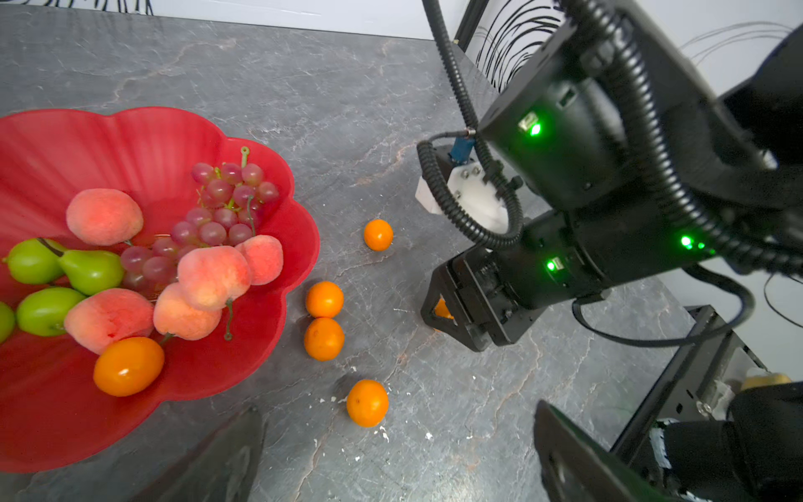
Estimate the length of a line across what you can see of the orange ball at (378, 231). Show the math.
Actual size: about 3.2 cm
Edges: (378, 219), (378, 251)
Size in pixels = 251 - 219 = 32 px
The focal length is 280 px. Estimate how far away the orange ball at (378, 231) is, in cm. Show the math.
Distance from the camera = focal length * actual size / size in pixels = 280 * 3.2 / 32 = 28.0 cm
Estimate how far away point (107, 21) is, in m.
0.35
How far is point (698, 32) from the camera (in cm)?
41.0
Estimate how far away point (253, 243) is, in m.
0.22
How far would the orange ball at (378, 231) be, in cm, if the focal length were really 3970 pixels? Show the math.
Distance from the camera = focal length * actual size / size in pixels = 3970 * 3.2 / 32 = 397.0 cm
